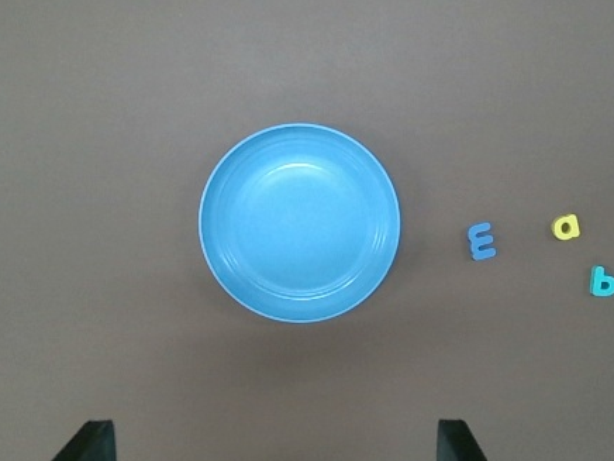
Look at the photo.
Vertically, in the gripper's view, how far is the blue plate at <300, 223> from the jaws' center line? Round it.
Up 0.03 meters.

How far ahead of your fingertips is the blue plate at <300, 223>, counting only the way the gripper faces? Round it.
Around 0.39 meters.

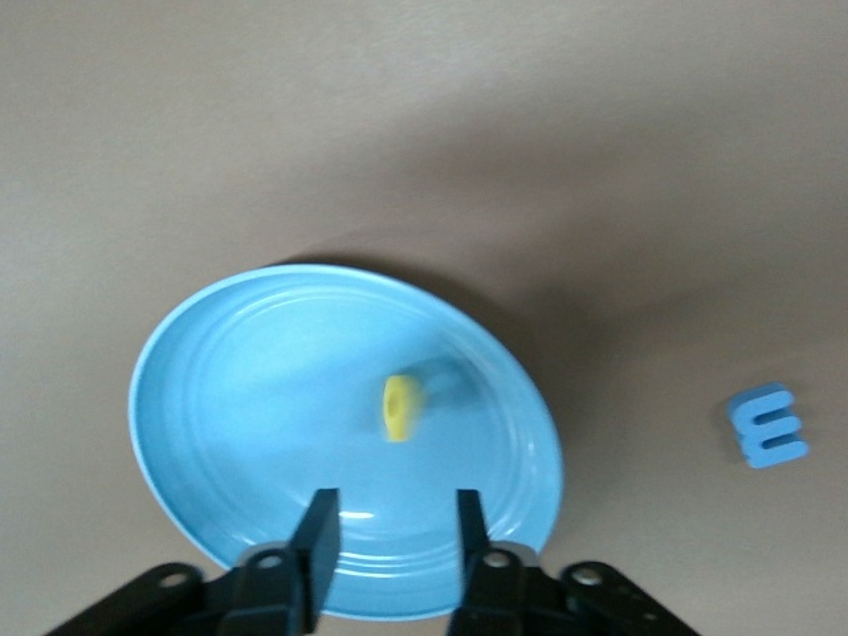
Vertically, in the gripper's view, how far is the blue plate at <237, 398> from the jaws' center line? Round it.
Up 0.02 meters.

How far ahead of your fingertips is the blue plate at <237, 398>, counting only the way the gripper faces? Round it.
Around 0.08 meters.

